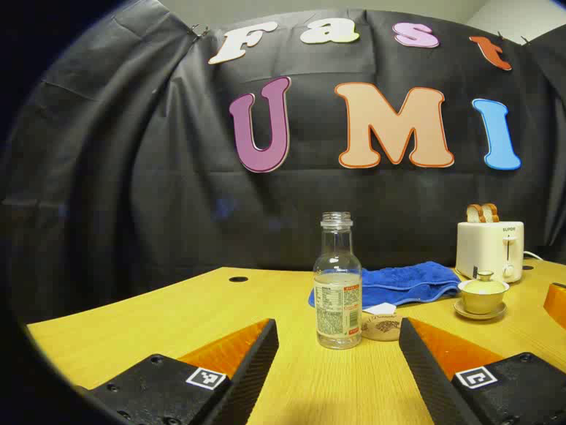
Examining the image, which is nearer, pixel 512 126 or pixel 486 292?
pixel 486 292

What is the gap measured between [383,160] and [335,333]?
540mm

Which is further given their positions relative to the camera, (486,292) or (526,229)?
(526,229)

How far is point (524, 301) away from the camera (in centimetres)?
22.1

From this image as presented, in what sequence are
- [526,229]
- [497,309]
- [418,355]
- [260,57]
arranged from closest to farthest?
[418,355], [497,309], [526,229], [260,57]

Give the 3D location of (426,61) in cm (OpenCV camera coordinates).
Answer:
(45.7, -63.5, 54.8)

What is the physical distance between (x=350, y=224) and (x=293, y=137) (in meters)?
0.50

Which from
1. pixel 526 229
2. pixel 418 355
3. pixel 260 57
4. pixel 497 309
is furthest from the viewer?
pixel 260 57

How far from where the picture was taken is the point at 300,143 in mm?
679

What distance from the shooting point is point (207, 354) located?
0.10 meters

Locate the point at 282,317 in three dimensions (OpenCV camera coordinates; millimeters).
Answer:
(-10, 211, 382)

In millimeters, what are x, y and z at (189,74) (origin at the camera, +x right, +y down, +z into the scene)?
(-459, -671, 805)

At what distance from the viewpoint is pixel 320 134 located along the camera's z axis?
0.66m

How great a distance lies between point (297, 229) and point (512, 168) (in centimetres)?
75.2

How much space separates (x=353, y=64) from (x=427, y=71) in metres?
0.26

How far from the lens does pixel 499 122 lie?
47.1 cm

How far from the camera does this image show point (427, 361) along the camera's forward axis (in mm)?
72

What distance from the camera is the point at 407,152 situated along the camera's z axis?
1.911 feet

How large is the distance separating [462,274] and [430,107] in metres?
0.58

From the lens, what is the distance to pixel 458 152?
537mm

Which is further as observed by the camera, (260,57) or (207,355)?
(260,57)

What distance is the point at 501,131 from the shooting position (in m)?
0.47

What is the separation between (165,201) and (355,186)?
0.65m
